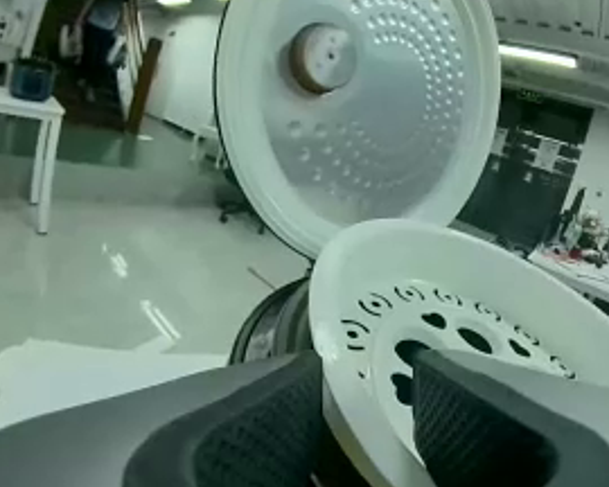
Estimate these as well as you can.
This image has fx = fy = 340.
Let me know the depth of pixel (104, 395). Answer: 13.2 in
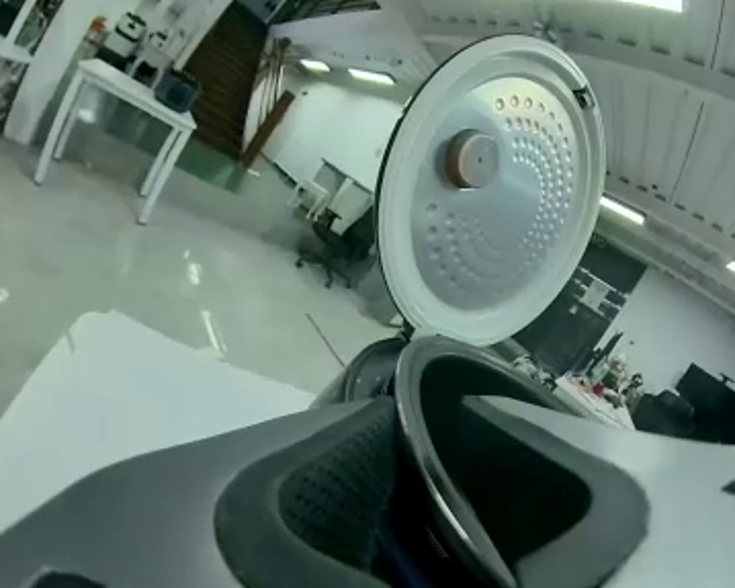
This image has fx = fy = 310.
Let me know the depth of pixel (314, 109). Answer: 185.5 in
